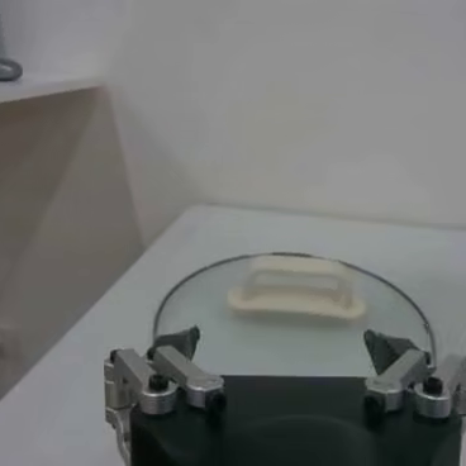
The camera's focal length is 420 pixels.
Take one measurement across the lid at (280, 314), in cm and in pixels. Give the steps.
True size: about 28.6 cm
Opposite edges: (159, 312), (425, 318)
Size in the image = sqrt((425 - 159)^2 + (318 - 312)^2) = 266 px
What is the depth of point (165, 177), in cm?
73.9
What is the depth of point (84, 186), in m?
0.776
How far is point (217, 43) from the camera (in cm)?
63.6
